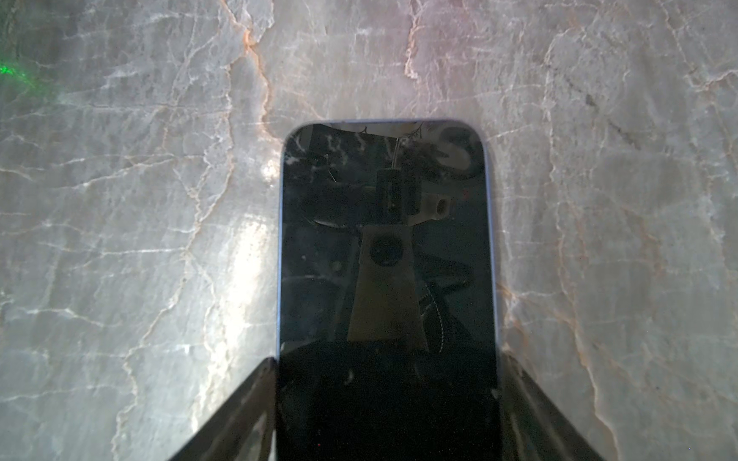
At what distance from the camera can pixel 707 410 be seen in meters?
0.096

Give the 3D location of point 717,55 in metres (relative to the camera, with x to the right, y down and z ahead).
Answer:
(0.144, -0.068, 0.106)

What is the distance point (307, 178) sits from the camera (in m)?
0.105

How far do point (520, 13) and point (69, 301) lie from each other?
20.1cm

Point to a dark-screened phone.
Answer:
(386, 254)

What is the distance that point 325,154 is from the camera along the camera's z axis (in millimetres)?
106

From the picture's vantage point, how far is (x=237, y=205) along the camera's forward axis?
11.0cm

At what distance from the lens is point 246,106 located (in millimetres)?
113

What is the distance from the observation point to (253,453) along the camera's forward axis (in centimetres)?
8.7

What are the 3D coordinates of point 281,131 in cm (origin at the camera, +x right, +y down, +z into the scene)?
(-3.4, -3.7, 11.2)

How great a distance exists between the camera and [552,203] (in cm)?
10.4

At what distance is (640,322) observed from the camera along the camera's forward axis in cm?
9.9

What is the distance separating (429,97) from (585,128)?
0.203 feet

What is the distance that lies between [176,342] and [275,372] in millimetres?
39

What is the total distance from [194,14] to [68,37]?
0.051 m
